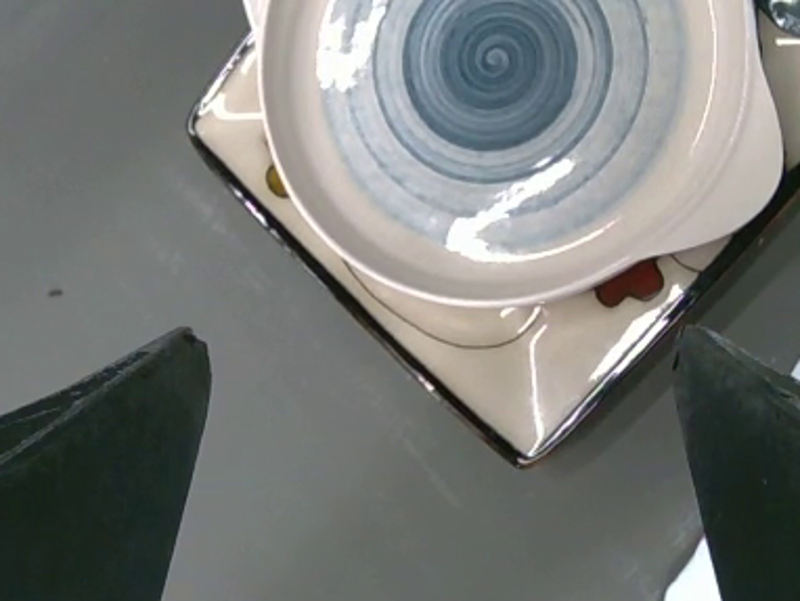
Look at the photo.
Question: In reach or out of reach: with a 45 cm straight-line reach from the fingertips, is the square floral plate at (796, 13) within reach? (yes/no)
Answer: Yes.

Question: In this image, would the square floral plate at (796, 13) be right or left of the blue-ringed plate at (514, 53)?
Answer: Right.

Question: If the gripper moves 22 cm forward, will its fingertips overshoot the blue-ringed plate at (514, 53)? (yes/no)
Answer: Yes.

